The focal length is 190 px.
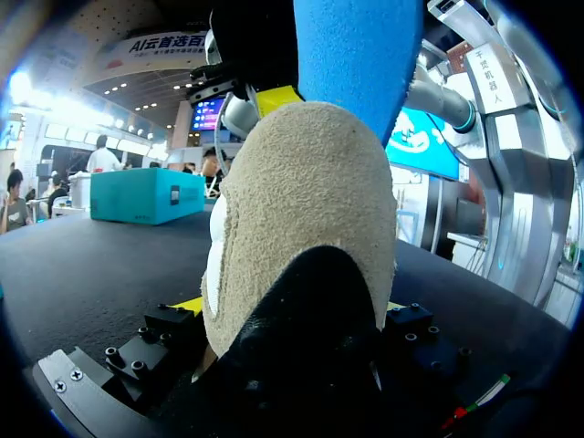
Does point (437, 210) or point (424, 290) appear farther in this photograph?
point (437, 210)

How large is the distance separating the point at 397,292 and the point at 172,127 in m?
7.637

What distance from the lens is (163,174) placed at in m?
0.396

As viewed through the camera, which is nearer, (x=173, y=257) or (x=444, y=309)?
(x=444, y=309)

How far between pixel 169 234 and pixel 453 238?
1.301 metres

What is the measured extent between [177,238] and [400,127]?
1.789 m

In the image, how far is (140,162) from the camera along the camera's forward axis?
4436mm

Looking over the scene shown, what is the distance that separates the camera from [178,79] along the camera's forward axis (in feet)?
15.088

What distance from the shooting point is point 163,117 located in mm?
5175

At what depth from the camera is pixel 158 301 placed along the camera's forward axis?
127 millimetres

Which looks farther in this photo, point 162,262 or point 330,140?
point 162,262

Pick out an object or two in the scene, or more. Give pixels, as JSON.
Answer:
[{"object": "insole", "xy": [360, 55]}]

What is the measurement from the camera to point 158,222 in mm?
394

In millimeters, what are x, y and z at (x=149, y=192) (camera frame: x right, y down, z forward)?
(-336, -75, 366)

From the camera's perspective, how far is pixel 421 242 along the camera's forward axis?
1.724m

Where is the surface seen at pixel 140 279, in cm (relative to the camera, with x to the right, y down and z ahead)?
(-15.8, 5.9, 15.1)

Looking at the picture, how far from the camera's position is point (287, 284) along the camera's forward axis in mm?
47

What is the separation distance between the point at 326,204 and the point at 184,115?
744.2 cm
